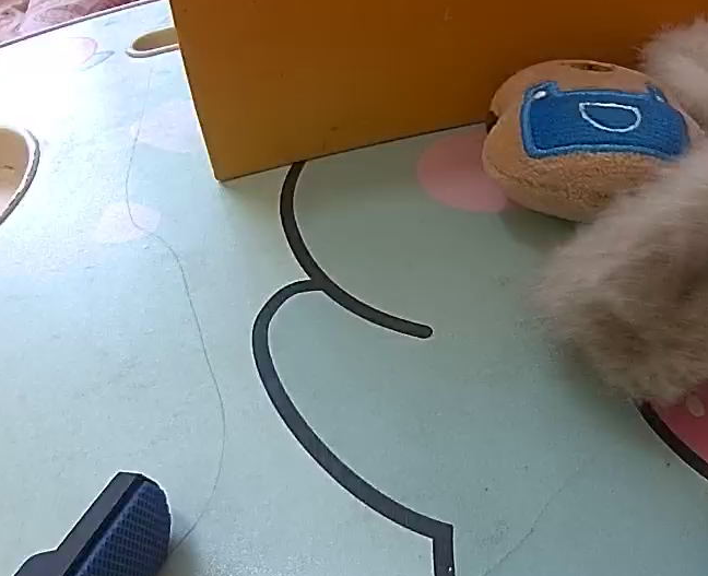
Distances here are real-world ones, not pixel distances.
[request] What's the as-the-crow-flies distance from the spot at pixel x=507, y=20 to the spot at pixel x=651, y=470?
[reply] 116 mm
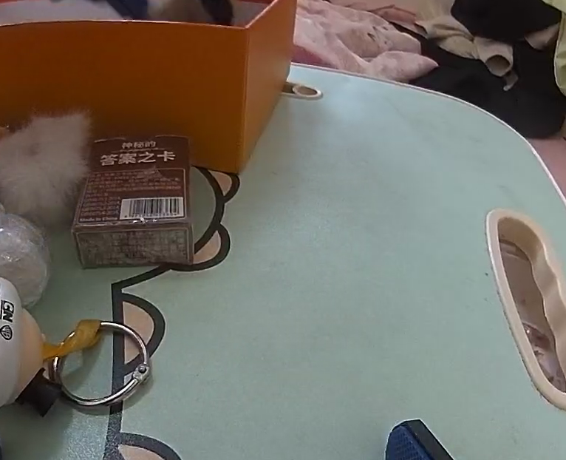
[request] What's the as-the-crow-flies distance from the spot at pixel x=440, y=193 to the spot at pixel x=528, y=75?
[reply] 1016 mm
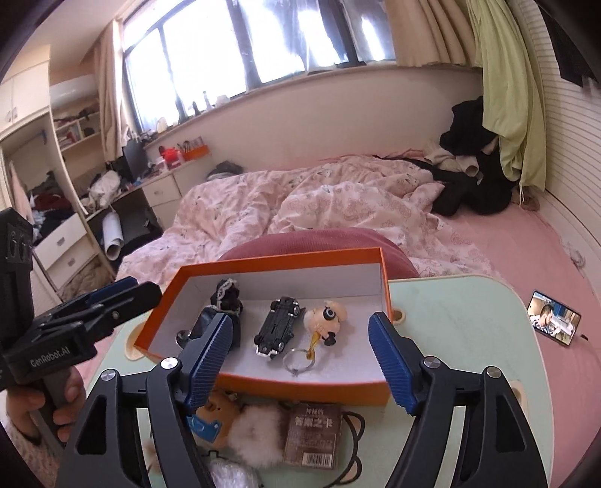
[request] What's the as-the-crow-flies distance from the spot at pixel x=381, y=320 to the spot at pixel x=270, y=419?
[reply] 118 mm
